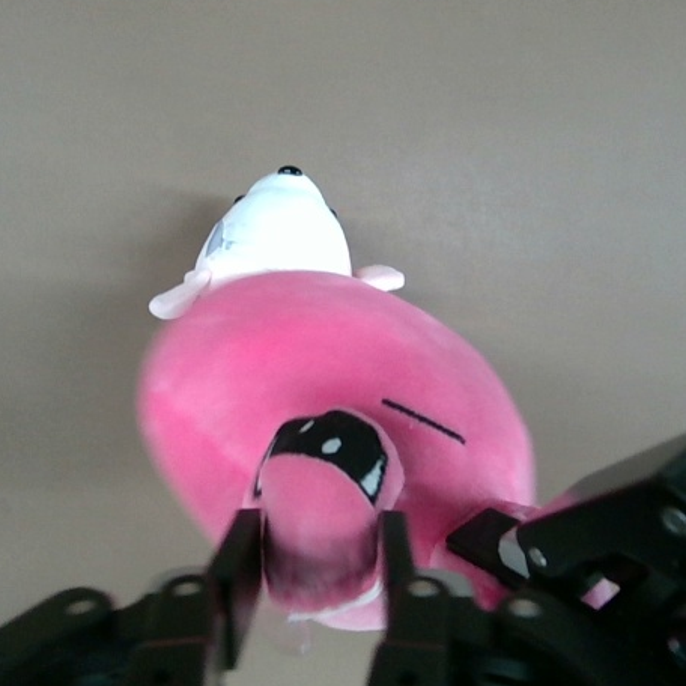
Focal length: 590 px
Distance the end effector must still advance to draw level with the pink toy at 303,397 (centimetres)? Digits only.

3

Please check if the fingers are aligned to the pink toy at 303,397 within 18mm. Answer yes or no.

No

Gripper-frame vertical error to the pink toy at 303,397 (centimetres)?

up by 4

